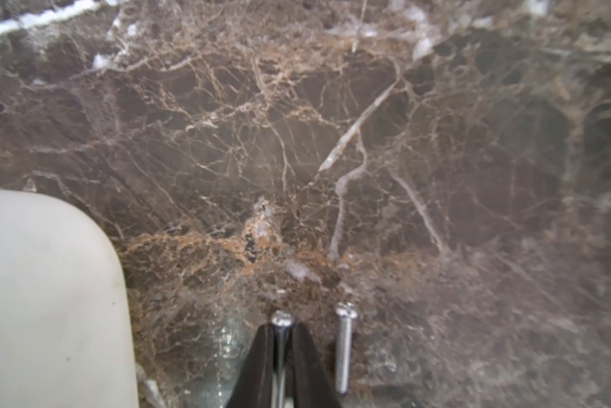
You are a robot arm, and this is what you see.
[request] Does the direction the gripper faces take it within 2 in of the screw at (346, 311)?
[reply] Yep
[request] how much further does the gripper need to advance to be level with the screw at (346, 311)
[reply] 0.6 cm
